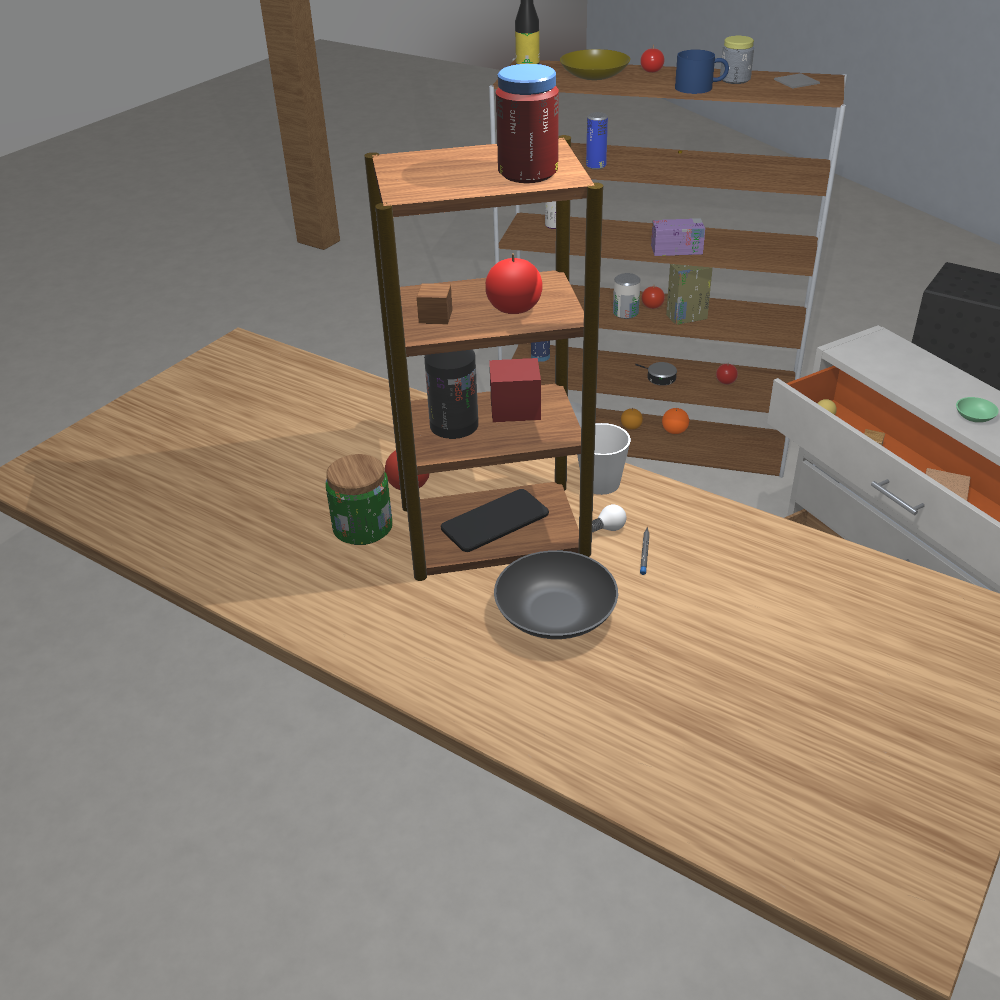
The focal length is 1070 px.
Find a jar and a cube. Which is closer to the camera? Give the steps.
Jar: at (527, 123), depth ~ 114.1 cm
Cube: at (434, 303), depth ~ 128.1 cm
Comparison: 114.1 < 128.1
Closer to the camera: jar
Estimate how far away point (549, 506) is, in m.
1.573
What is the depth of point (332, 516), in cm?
152.1
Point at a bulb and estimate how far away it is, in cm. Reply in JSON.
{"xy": [610, 519], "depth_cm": 152.1}
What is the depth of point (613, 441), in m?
1.623
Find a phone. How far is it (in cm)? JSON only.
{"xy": [494, 520], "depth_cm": 153.7}
